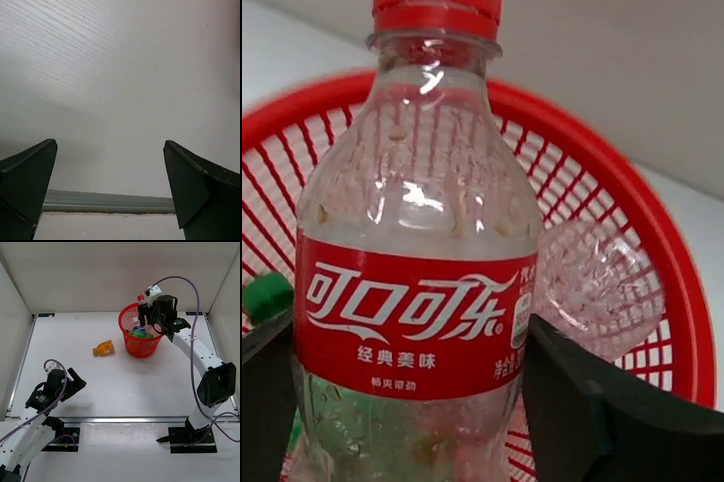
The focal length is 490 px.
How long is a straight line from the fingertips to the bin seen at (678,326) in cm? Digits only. 12.8
